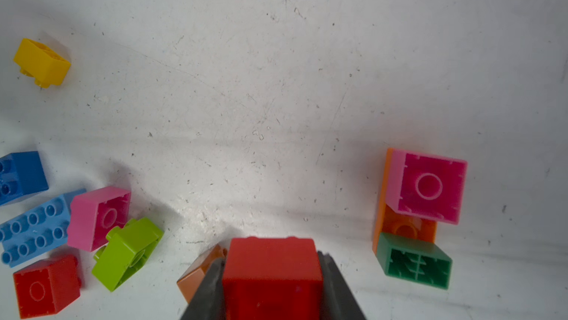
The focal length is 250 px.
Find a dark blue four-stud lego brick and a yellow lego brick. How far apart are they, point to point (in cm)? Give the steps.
Dark blue four-stud lego brick: pixel (12, 177), depth: about 18.6 cm
Yellow lego brick: pixel (42, 64), depth: about 18.7 cm
Offset in the image plane: about 8.2 cm
Depth offset = 18.7 - 18.6 = 0.1 cm
Distance = sqrt(offset in the image plane^2 + depth offset^2) = sqrt(8.2^2 + 0.1^2) = 8.2 cm
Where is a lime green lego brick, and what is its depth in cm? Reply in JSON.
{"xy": [121, 258], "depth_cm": 15.8}
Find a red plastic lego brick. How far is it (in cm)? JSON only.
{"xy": [47, 284], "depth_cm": 17.7}
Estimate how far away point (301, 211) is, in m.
0.174
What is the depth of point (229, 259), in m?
0.086
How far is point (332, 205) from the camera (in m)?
0.171
